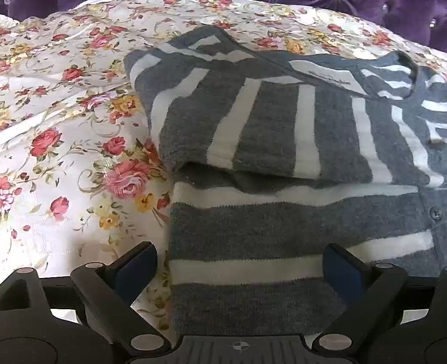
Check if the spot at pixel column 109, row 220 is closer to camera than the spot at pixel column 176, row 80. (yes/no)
Yes

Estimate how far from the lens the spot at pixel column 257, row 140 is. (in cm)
Approximately 16.9cm

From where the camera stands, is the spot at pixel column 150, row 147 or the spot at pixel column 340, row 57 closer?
The spot at pixel column 150, row 147

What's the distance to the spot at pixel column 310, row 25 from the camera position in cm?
Approximately 39.7cm

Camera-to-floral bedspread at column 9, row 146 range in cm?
Approximately 18.5cm

